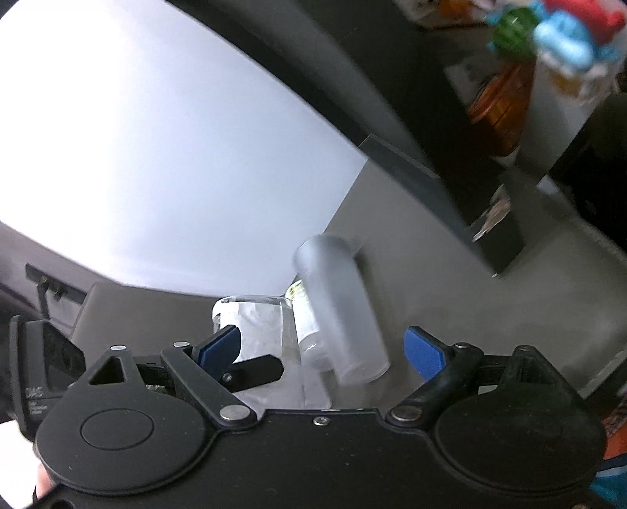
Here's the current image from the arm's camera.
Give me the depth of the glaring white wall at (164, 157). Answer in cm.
~40.1 cm
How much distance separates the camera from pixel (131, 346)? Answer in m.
~0.388 m
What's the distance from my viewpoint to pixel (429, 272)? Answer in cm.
~28.6 cm
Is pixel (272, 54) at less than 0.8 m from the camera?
yes
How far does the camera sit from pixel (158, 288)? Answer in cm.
~50.4 cm
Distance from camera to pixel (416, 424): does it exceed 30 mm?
yes
